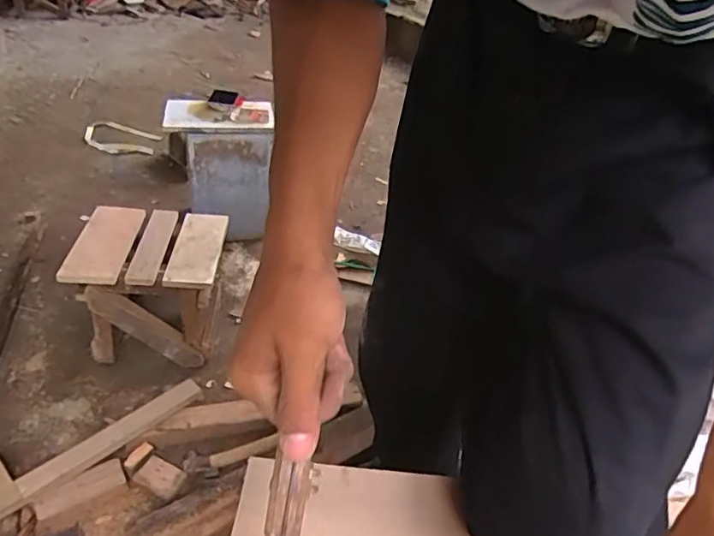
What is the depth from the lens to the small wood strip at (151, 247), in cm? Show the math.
Opposite edges: (165, 210), (137, 286)
Real size parallel to the image plane ≈ 18.1 cm
Apparent size = √((165 − 137)² + (286 − 210)²) = 81 px
Focal length ≈ 570 px
Distance = focal length × real size / apparent size = 570 × 18.1 / 81 = 127.4 cm
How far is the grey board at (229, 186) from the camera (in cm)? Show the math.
Opposite edges: (229, 132), (229, 241)
Real size parallel to the image plane ≈ 32.3 cm
Apparent size = 241 − 132 = 109 px
Distance = focal length × real size / apparent size = 570 × 32.3 / 109 = 168.9 cm
